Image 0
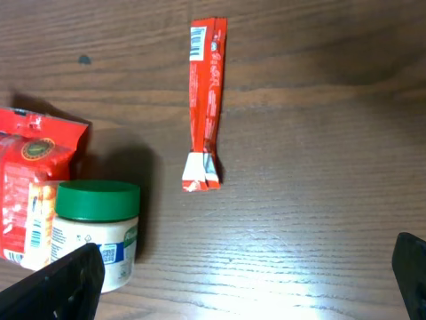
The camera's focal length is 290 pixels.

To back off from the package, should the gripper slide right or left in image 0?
right
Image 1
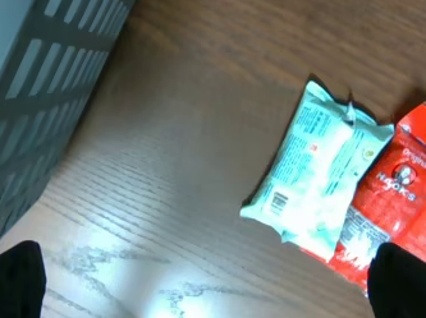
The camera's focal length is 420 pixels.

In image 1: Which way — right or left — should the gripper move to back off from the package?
left
